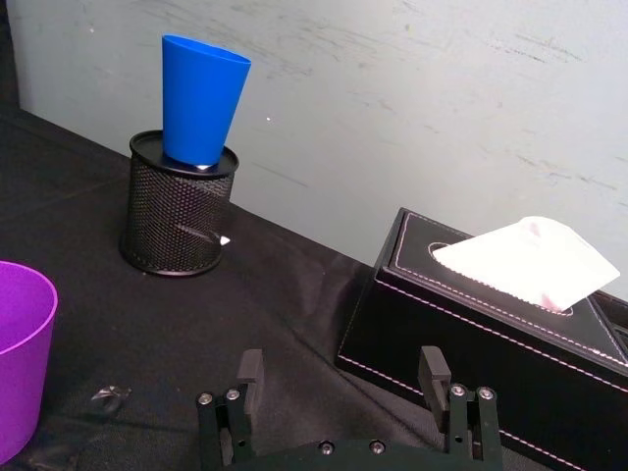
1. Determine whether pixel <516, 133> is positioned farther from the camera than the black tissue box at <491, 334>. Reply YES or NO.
YES
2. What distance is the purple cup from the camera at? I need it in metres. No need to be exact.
The purple cup sits about 0.14 metres away.
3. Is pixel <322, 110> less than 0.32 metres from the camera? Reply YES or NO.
NO
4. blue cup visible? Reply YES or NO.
YES
